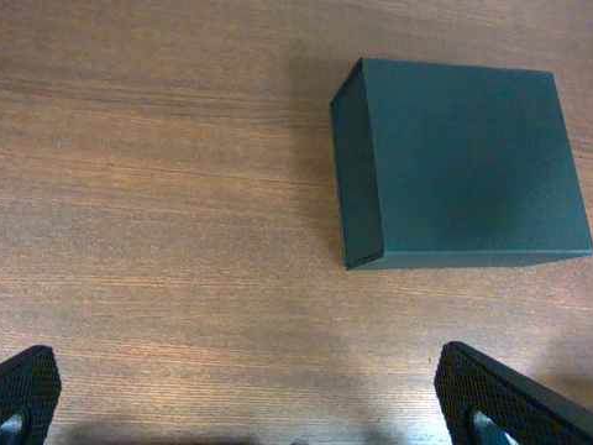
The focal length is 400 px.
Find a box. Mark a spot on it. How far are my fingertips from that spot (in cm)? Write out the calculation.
Where the fingertips would meet: at (247, 365), depth: about 9.5 cm
Box: at (460, 192), depth: about 34.2 cm
Forward = object depth - fingertip depth = 34.2 - 9.5 = 24.7 cm
Right of the fingertips: about 18.0 cm
Down from the fingertips: about -6.0 cm
Total distance = sqrt(forward^2 + right^2 + down^2) = sqrt(24.7^2 + 18.0^2 + (-6.0)^2) = 31.1 cm
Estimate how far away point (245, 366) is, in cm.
36.3
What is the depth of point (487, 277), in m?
0.423
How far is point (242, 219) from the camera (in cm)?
39.3
